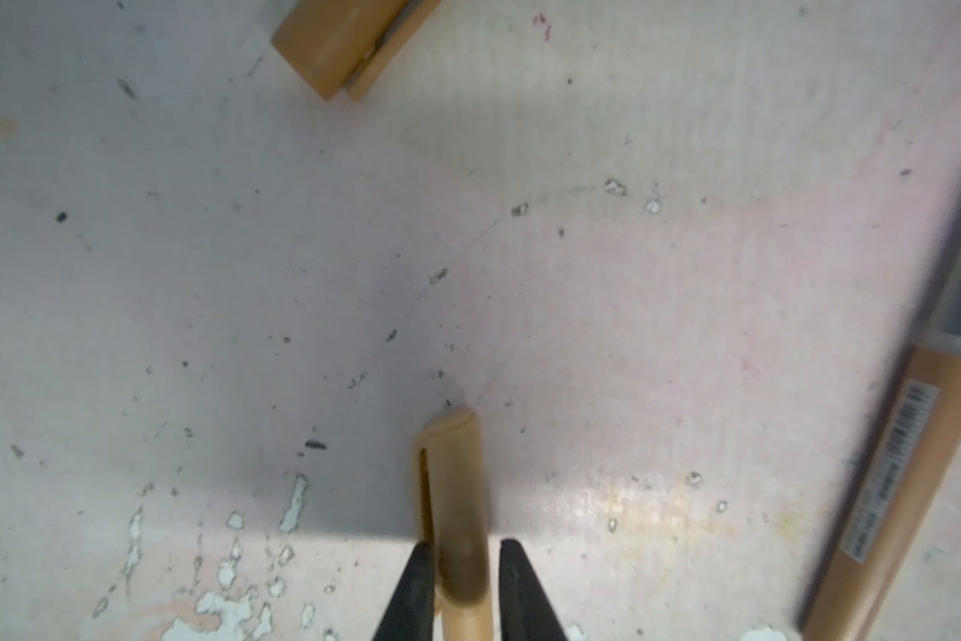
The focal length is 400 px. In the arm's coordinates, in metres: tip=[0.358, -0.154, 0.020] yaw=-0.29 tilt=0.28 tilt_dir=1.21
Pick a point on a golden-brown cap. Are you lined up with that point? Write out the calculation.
Golden-brown cap: at (451, 474)
Going straight down, the gripper lands at: (466, 546)
Offset right in the picture ≈ -0.004 m
Offset up in the picture ≈ 0.019 m
Picture right, in the arm's axes = (cos(yaw), sin(yaw)) = (cos(-0.29), sin(-0.29)) = (0.958, -0.286)
Picture up, in the arm's axes = (-sin(yaw), cos(yaw)) = (0.286, 0.958)
Move = offset right · picture right + offset up · picture up = -0.004 · (0.958, -0.286) + 0.019 · (0.286, 0.958) = (0.002, 0.019) m
Target = tip + move = (0.358, -0.154) + (0.002, 0.019) = (0.360, -0.135) m
Length of the move = √(0.002² + 0.019²) = 0.019 m
Lined up (within 0.02 m)? 0.019 < 0.02, so yes
